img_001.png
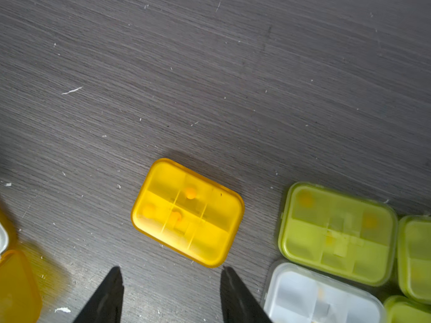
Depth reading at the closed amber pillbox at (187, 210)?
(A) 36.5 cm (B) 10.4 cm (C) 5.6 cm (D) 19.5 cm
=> D
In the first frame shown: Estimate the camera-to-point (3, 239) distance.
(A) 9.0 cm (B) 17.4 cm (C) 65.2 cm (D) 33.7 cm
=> B
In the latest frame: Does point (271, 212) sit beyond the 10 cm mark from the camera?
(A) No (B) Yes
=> B
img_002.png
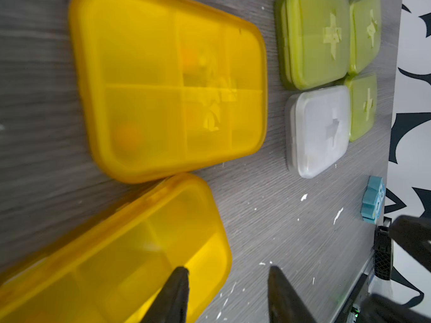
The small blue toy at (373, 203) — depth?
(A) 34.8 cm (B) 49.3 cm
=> A
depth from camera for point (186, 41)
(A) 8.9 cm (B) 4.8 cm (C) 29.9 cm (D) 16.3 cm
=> A
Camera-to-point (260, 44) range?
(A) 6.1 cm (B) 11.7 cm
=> B
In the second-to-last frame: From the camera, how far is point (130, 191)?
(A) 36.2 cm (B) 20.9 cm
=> B
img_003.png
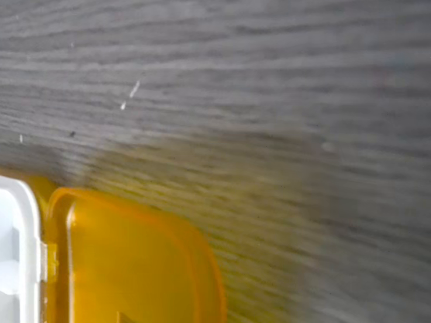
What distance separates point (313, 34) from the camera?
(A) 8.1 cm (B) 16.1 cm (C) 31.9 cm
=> A
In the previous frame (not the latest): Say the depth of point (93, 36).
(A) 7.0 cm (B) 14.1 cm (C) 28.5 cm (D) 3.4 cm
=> A
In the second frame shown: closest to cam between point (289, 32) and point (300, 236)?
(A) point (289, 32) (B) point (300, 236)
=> A
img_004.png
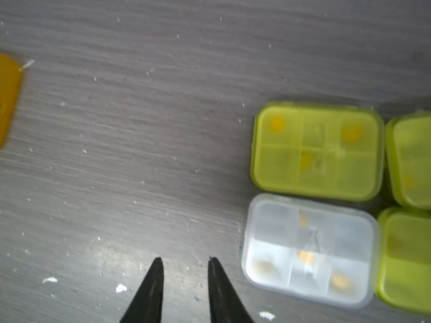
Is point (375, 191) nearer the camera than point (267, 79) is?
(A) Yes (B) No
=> A
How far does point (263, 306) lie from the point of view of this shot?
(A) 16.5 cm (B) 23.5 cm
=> A
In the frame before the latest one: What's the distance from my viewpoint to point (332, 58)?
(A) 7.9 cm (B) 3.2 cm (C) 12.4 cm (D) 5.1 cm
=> A
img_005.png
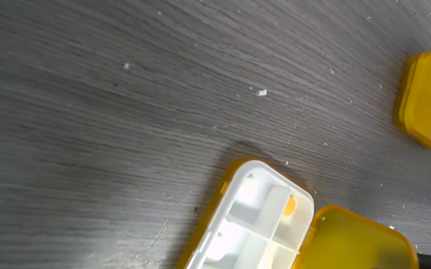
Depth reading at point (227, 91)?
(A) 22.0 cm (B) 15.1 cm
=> B
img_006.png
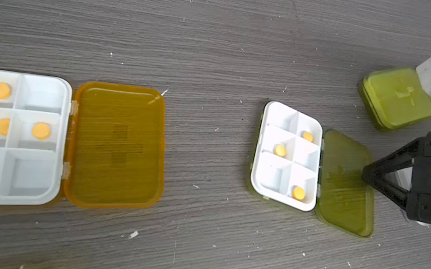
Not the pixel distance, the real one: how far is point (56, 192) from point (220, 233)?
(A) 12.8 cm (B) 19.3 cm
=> A
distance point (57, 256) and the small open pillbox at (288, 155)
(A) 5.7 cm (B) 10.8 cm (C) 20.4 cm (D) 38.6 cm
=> C
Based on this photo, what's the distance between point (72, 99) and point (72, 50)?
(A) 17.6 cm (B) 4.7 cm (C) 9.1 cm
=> B
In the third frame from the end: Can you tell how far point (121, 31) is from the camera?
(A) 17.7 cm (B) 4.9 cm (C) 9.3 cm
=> A
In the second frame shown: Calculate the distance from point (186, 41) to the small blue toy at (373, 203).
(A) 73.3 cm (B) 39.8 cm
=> B
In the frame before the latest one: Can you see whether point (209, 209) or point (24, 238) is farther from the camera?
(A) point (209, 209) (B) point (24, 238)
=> A
